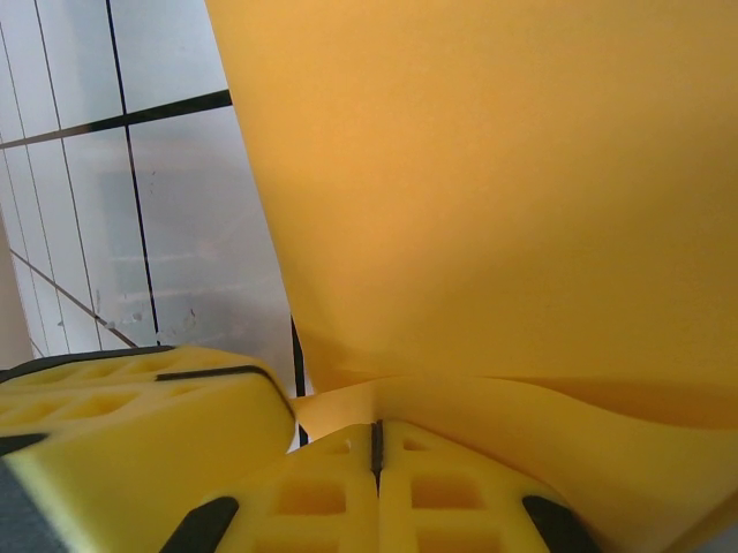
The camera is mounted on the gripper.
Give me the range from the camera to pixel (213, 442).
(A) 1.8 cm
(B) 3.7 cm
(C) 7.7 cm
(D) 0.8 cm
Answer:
(C) 7.7 cm
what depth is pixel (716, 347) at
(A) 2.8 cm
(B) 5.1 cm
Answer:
(B) 5.1 cm
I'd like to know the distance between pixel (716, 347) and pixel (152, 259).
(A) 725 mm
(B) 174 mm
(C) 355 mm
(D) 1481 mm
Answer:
(B) 174 mm
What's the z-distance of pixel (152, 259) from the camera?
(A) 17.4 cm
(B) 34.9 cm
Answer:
(A) 17.4 cm
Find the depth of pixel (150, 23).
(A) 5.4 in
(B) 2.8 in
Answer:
(A) 5.4 in
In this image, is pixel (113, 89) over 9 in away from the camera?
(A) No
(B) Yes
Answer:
(A) No
